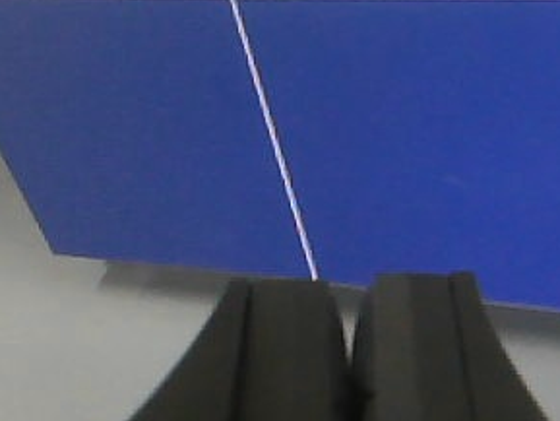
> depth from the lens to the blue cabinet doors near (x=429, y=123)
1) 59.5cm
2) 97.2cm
2
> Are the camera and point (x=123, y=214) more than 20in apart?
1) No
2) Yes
2
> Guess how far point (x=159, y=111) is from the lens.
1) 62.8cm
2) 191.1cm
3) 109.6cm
3
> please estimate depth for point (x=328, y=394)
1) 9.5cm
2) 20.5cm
1
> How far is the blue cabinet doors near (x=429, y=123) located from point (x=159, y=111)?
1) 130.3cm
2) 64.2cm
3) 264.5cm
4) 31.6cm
4
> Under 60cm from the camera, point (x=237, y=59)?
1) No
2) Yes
1
